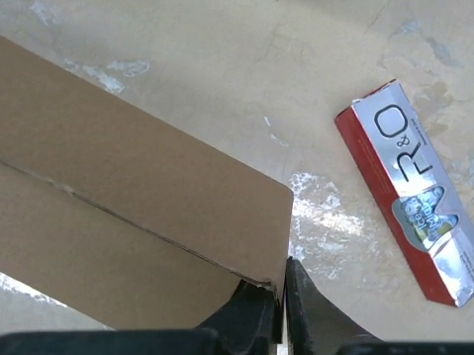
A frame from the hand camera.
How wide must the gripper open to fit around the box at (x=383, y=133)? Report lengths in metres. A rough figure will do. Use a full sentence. A grasp on the box at (x=383, y=133) requires a jaw opening of about 0.06 m.
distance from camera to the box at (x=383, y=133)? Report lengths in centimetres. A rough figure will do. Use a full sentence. The range from the camera to the box at (x=383, y=133) is 30 cm.
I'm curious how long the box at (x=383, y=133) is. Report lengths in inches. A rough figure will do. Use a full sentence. The estimate for the length of the box at (x=383, y=133) is 7 in.
